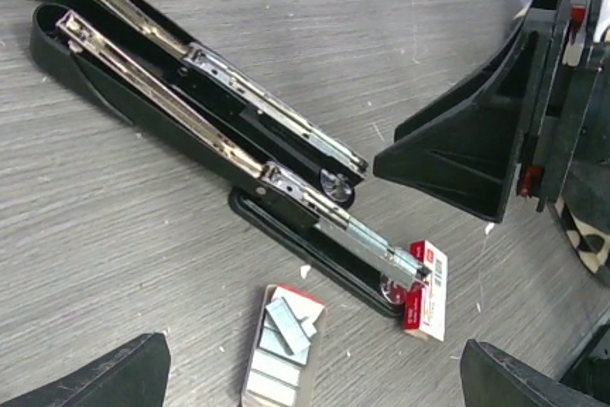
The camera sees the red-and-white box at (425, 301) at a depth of 16 in.
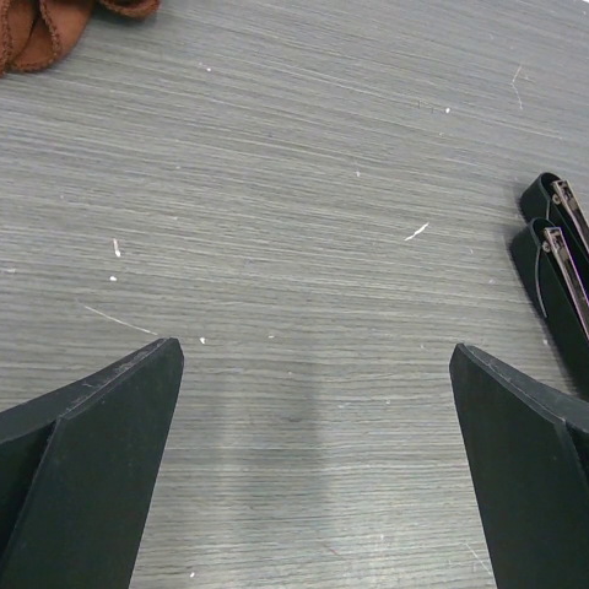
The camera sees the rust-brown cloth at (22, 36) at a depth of 10 in.
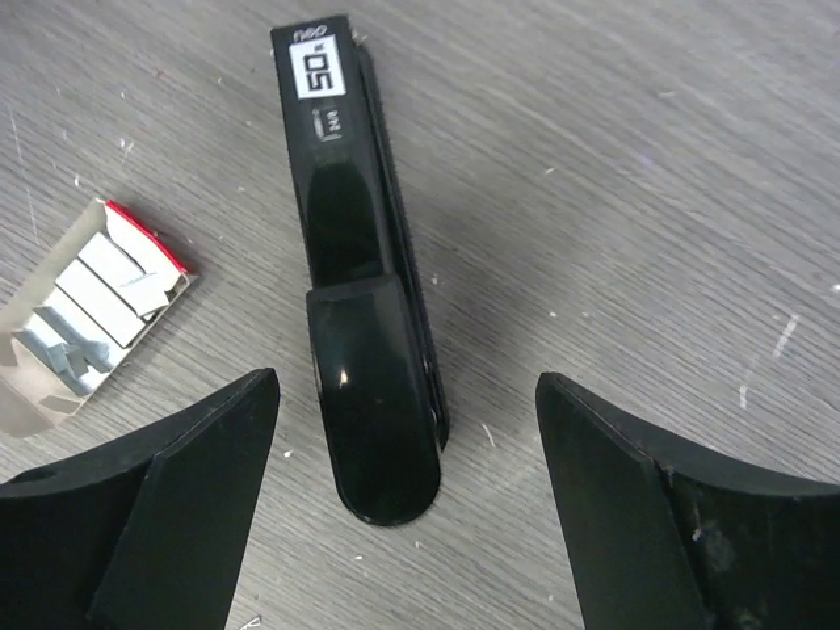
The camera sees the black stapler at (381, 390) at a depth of 5 in.
